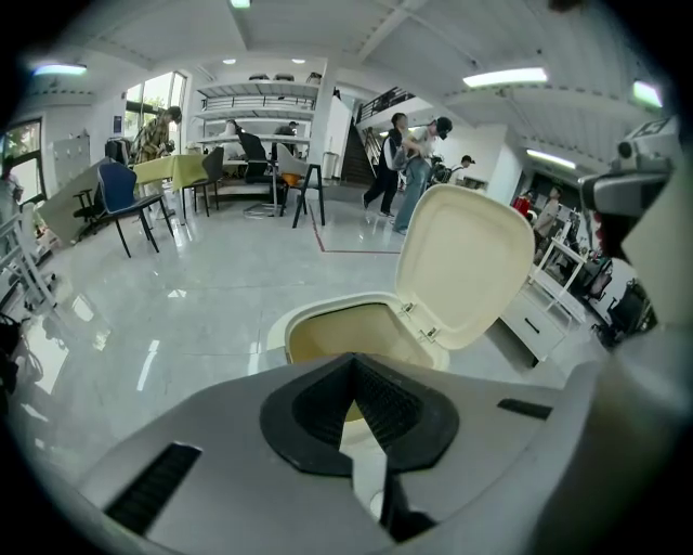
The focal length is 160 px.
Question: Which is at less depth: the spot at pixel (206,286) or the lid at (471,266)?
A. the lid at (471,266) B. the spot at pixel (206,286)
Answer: A

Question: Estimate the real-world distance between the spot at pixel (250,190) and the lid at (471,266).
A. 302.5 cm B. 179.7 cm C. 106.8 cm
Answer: A

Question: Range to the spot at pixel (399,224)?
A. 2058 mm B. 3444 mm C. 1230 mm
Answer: A

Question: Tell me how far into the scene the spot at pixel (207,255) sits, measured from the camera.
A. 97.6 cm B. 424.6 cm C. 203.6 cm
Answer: A

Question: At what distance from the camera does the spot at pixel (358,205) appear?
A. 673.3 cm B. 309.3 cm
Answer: B

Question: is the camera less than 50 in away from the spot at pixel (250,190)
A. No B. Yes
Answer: A

